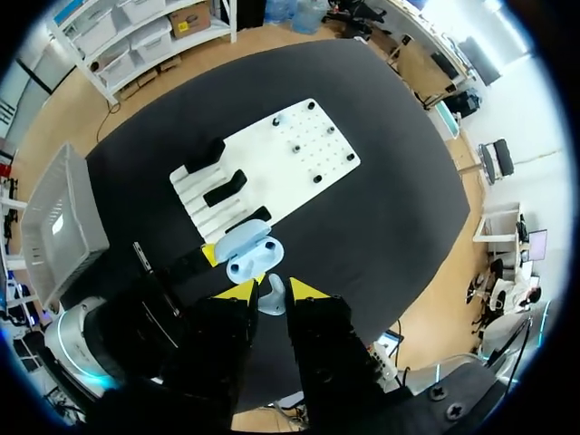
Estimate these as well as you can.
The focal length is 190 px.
Which is closer to where the photo was taken from, the case at <246, 256> or pixel <341, 251>?
(A) the case at <246, 256> (B) pixel <341, 251>
(A) the case at <246, 256>
Estimate the camera's range to pixel <394, 128>.
(A) 2 inches (B) 8 inches (C) 4 inches (D) 14 inches
(D) 14 inches
From the camera, how far is pixel <140, 137>?
(A) 4 inches (B) 6 inches (C) 11 inches
(C) 11 inches
Which has the larger depth value, pixel <362, 227> or pixel <207, 200>?
(A) pixel <207, 200> (B) pixel <362, 227>
(B) pixel <362, 227>
How far is it from the case at <246, 256> over to pixel <140, 137>?
(A) 13 inches (B) 7 inches
(A) 13 inches
How far away from the viewer does pixel <279, 346> sit?
(A) 11 inches (B) 16 inches
(A) 11 inches
